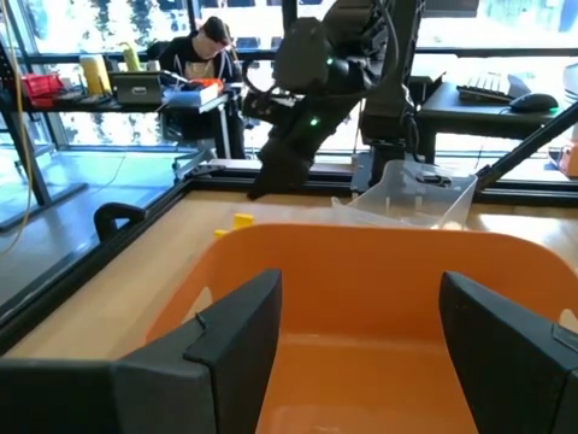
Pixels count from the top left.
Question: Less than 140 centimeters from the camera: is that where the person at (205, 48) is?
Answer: no

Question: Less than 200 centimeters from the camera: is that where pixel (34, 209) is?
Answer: no

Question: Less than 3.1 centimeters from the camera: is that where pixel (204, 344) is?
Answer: no

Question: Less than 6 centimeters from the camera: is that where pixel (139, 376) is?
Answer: yes

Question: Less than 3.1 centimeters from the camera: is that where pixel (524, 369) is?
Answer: no

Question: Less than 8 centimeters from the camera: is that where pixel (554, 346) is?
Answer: yes

